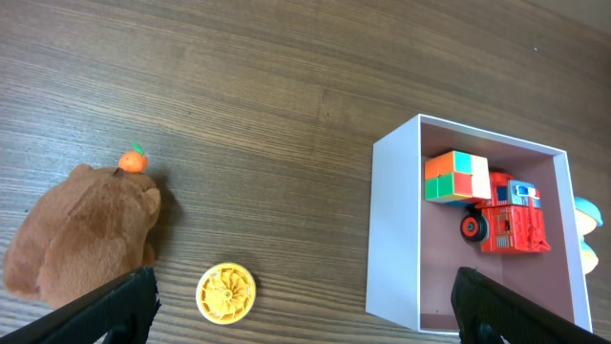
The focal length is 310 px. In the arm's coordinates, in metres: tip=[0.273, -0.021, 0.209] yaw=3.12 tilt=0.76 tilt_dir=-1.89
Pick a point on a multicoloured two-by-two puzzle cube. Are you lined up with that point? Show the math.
Multicoloured two-by-two puzzle cube: at (456, 176)
Where the gripper would land if lowered straight down: (243, 265)
Error right in the picture ≈ 0.217 m
Error up in the picture ≈ 0.094 m
Picture right, in the arm's axes = (cos(yaw), sin(yaw)) = (cos(3.12), sin(3.12)) = (-1.000, 0.022)
Picture up, in the arm's axes = (-sin(yaw), cos(yaw)) = (-0.022, -1.000)
Move = error right × picture right + error up × picture up = 0.217 × (-1.000, 0.022) + 0.094 × (-0.022, -1.000) = (-0.219, -0.089) m
New position = tip + move = (0.273, -0.021) + (-0.219, -0.089) = (0.054, -0.110) m
Distance to move = √((-0.219)² + (-0.089)²) = 0.236 m
Lined up (within 0.02 m)? 0.236 ≥ 0.02, so no
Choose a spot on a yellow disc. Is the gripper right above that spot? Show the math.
Yellow disc: at (225, 291)
Where the gripper would land if lowered straight down: (243, 265)
Error right in the picture ≈ -0.017 m
Error up in the picture ≈ -0.022 m
Picture right, in the arm's axes = (cos(yaw), sin(yaw)) = (cos(3.12), sin(3.12)) = (-1.000, 0.022)
Picture up, in the arm's axes = (-sin(yaw), cos(yaw)) = (-0.022, -1.000)
Move = error right × picture right + error up × picture up = -0.017 × (-1.000, 0.022) + (-0.022) × (-0.022, -1.000) = (0.017, 0.022) m
New position = tip + move = (0.273, -0.021) + (0.017, 0.022) = (0.290, 0.001) m
Distance to move = √(0.017² + 0.022²) = 0.028 m
Lined up (within 0.02 m)? 0.028 ≥ 0.02, so no
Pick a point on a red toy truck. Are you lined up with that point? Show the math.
Red toy truck: at (503, 221)
Where the gripper would land if lowered straight down: (243, 265)
Error right in the picture ≈ 0.273 m
Error up in the picture ≈ 0.047 m
Picture right, in the arm's axes = (cos(yaw), sin(yaw)) = (cos(3.12), sin(3.12)) = (-1.000, 0.022)
Picture up, in the arm's axes = (-sin(yaw), cos(yaw)) = (-0.022, -1.000)
Move = error right × picture right + error up × picture up = 0.273 × (-1.000, 0.022) + 0.047 × (-0.022, -1.000) = (-0.274, -0.041) m
New position = tip + move = (0.273, -0.021) + (-0.274, -0.041) = (-0.001, -0.062) m
Distance to move = √((-0.274)² + (-0.041)²) = 0.277 m
Lined up (within 0.02 m)? 0.277 ≥ 0.02, so no
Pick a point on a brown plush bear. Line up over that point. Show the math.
Brown plush bear: at (77, 247)
Where the gripper would land if lowered straight down: (243, 265)
Error right in the picture ≈ -0.114 m
Error up in the picture ≈ 0.012 m
Picture right, in the arm's axes = (cos(yaw), sin(yaw)) = (cos(3.12), sin(3.12)) = (-1.000, 0.022)
Picture up, in the arm's axes = (-sin(yaw), cos(yaw)) = (-0.022, -1.000)
Move = error right × picture right + error up × picture up = -0.114 × (-1.000, 0.022) + 0.012 × (-0.022, -1.000) = (0.114, -0.015) m
New position = tip + move = (0.273, -0.021) + (0.114, -0.015) = (0.387, -0.036) m
Distance to move = √(0.114² + (-0.015)²) = 0.115 m
Already lined up (within 0.02 m)? 0.115 ≥ 0.02, so no
